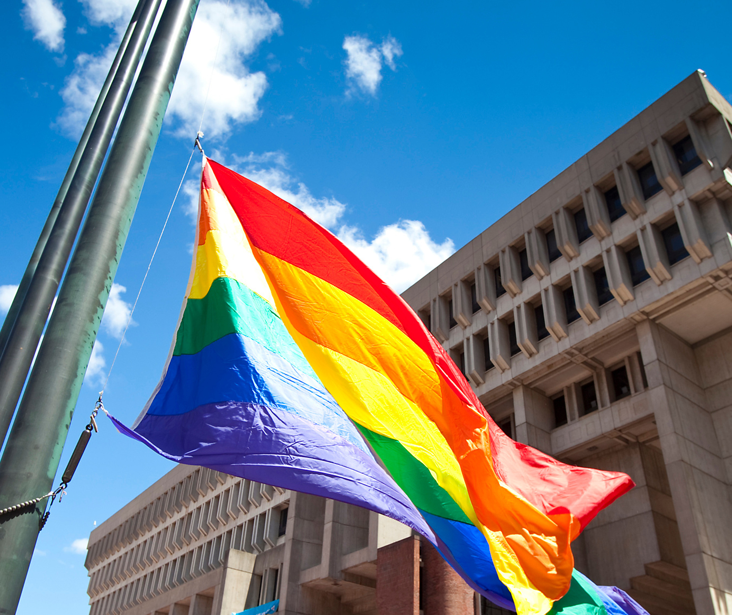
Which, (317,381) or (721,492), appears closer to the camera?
(317,381)

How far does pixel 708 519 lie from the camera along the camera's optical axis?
26.3 m

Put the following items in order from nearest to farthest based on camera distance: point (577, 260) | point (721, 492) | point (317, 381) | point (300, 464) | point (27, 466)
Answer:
1. point (27, 466)
2. point (300, 464)
3. point (317, 381)
4. point (721, 492)
5. point (577, 260)

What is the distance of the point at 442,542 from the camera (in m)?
9.55

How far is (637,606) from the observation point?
1536 cm

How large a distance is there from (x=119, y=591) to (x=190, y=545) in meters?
17.5

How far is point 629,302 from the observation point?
31.3 meters

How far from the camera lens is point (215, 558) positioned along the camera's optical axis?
55.9 m

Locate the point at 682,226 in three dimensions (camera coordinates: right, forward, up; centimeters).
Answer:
(1353, 2958, 346)

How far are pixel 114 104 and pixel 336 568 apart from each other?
31.9 metres

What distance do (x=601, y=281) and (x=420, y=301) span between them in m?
13.0

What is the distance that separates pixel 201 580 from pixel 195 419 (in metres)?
42.1

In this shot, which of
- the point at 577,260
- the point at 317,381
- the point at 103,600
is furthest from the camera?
the point at 103,600

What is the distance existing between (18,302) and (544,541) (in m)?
8.07

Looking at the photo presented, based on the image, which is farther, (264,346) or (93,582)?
(93,582)

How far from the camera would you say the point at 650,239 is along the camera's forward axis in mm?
30906

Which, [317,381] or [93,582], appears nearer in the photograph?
[317,381]

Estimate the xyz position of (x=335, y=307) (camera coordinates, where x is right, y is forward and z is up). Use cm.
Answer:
(-49, 1087, 1)

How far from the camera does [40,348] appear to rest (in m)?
4.86

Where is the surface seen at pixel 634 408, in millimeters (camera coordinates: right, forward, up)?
(12141, 31281, -4568)

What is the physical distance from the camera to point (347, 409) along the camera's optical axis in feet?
32.6

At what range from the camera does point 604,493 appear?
1207cm

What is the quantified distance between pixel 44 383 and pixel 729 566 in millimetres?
28054
